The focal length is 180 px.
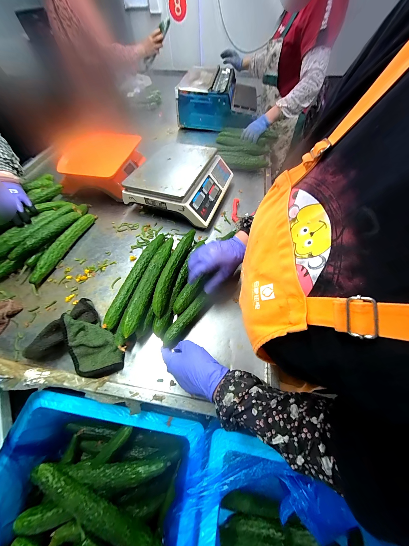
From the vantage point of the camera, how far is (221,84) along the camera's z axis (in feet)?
3.053

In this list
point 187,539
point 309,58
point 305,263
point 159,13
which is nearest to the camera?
point 305,263

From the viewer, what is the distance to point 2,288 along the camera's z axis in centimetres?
49.9

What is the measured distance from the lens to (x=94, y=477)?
36.1cm

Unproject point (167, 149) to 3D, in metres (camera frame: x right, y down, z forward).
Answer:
(-0.142, -0.473, 0.686)

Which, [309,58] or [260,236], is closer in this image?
[260,236]

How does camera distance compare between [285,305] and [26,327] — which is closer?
[285,305]

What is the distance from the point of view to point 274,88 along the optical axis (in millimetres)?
880

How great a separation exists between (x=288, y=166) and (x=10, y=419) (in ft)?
5.391

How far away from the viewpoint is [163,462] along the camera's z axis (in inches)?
14.86

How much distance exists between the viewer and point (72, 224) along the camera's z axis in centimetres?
57.6

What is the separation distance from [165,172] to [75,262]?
1.334ft

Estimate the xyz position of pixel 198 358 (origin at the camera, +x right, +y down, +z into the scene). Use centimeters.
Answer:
(-1.0, 14.9, 31.5)

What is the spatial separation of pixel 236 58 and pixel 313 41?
0.549 metres

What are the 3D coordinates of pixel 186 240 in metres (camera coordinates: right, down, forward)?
(-0.052, -0.094, 0.510)

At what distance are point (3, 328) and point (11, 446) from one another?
0.822ft

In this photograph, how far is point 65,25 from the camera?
3.582ft

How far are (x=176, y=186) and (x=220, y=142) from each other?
57.0 centimetres

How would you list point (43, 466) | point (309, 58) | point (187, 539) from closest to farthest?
1. point (187, 539)
2. point (43, 466)
3. point (309, 58)

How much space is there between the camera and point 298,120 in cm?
95.1

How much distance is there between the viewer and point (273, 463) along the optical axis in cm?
34.1

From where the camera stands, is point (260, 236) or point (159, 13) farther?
point (159, 13)

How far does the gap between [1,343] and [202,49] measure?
2092 mm
